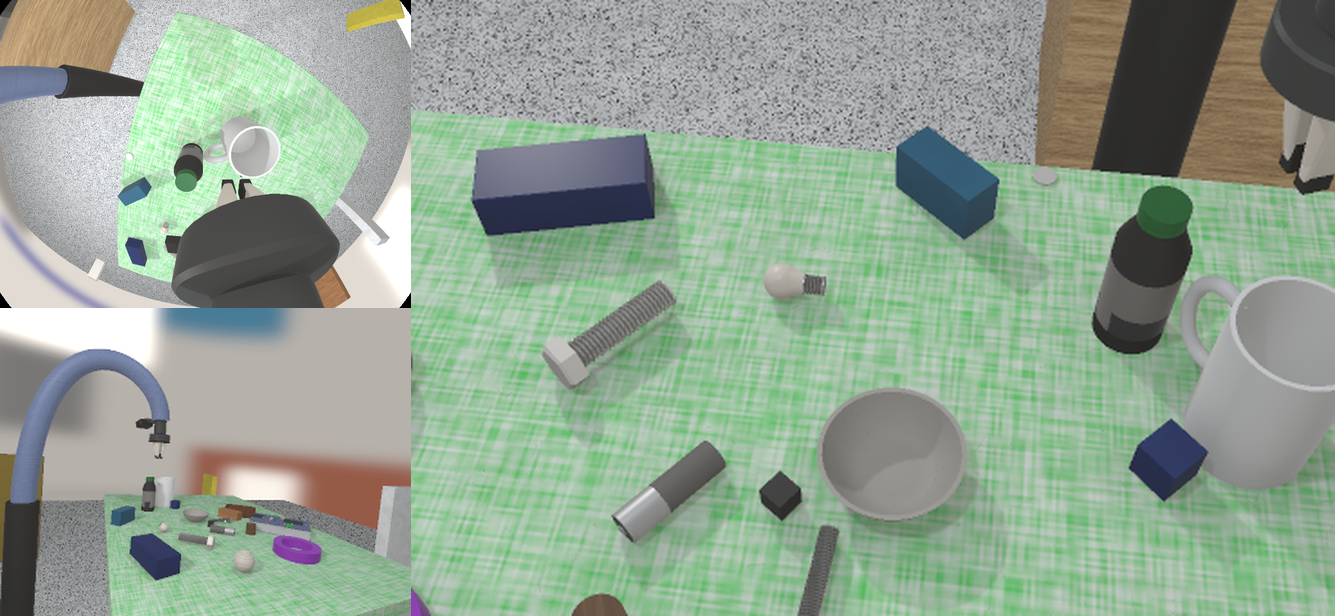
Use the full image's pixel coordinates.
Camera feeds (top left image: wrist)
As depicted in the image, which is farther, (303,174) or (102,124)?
(102,124)

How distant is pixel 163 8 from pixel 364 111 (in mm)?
2515

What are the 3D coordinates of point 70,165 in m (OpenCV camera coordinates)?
(-1.618, 0.135, 1.344)

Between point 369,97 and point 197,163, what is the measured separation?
96.64 inches

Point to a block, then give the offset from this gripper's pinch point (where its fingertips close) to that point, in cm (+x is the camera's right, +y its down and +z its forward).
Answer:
(134, 191), offset (-18.0, 5.4, 17.3)

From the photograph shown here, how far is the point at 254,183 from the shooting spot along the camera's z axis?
1.140 feet

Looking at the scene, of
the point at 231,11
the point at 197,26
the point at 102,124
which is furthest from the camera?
the point at 102,124

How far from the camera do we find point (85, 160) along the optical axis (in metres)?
1.32

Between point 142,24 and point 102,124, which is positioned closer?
point 142,24

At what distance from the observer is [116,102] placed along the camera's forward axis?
115.0 cm

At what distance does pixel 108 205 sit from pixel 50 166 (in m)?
1.09

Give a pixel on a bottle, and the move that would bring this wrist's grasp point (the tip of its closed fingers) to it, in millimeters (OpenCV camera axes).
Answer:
[189,168], offset (-50, -9, 87)

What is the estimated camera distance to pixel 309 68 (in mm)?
1055

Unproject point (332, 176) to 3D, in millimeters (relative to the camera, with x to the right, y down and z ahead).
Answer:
(381, 67, 350)

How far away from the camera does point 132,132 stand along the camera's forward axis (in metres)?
0.30

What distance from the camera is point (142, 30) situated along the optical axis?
94.1 centimetres

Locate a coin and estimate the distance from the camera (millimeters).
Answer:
(129, 156), 319 millimeters

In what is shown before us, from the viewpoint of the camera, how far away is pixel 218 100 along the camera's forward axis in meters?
0.29

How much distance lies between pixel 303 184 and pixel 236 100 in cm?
28.4

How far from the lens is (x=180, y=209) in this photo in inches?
14.56

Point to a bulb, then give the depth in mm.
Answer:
(164, 228), 369 mm

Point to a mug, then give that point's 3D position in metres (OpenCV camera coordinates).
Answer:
(247, 147), at (0.088, -0.013, 0.314)
